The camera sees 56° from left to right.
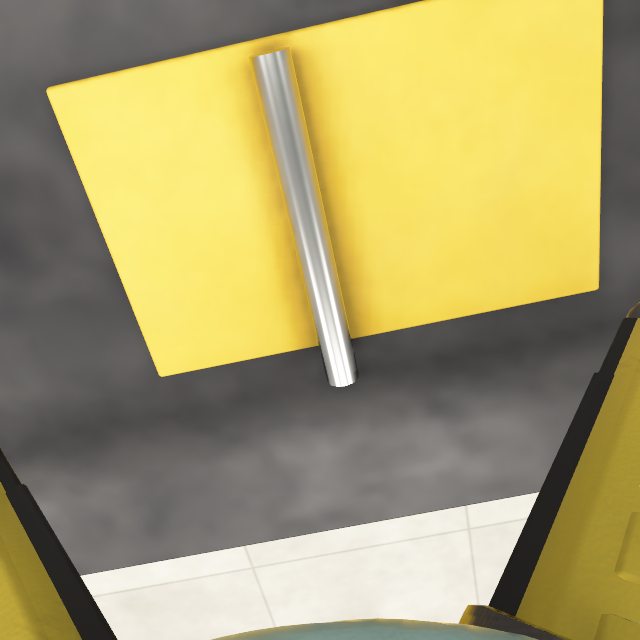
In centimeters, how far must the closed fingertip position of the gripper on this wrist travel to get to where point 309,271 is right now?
15.4

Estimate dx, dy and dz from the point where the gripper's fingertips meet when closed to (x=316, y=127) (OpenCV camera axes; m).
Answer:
(-0.001, -0.101, 0.133)

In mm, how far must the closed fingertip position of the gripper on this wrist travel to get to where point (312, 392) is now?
201

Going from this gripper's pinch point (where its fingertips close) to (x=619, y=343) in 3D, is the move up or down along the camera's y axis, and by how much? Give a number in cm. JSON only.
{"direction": "up", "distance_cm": 1.8}

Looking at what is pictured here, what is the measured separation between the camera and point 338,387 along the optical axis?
316mm

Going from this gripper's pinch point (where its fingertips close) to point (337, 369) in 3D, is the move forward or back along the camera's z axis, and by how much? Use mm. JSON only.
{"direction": "forward", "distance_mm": 171}

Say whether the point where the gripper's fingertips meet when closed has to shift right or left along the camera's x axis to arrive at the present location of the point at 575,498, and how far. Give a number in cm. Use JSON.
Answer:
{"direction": "right", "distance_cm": 3.1}

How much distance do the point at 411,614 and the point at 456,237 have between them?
178.0cm

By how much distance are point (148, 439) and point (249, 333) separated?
0.289ft

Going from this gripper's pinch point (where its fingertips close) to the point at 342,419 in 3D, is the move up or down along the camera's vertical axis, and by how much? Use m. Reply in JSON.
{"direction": "down", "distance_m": 0.032}

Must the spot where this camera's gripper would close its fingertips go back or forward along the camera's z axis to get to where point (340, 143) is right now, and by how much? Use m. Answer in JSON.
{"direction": "forward", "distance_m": 0.137}

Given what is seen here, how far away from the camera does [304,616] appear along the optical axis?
1775mm

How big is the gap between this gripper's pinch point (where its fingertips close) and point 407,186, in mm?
171

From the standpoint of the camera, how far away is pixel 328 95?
244 mm

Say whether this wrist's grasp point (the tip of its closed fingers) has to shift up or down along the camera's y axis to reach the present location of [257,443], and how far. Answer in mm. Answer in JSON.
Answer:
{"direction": "down", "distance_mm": 45}

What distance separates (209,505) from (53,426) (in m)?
0.097

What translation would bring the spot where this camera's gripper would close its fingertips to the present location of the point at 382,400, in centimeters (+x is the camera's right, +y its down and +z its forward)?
(3.4, 2.1, 20.4)

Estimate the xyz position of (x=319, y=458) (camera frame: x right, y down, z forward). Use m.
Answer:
(0.000, 0.077, 0.337)

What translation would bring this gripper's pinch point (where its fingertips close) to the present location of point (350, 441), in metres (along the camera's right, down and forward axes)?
(0.017, 0.045, 0.216)

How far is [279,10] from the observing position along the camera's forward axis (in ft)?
0.763
